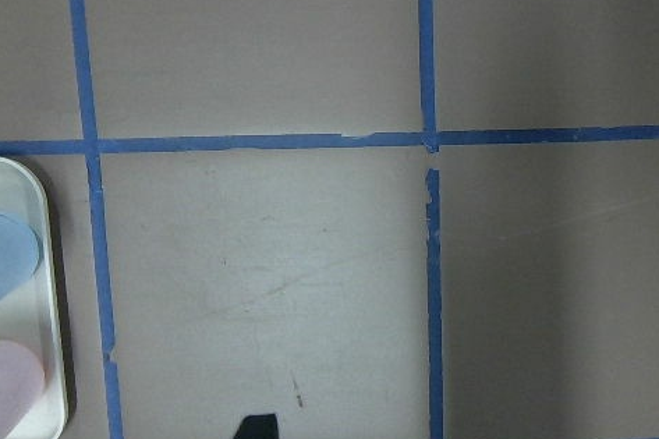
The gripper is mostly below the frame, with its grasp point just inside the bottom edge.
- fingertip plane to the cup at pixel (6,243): 27.1 centimetres
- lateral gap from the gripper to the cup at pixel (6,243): Left: 29.1 centimetres
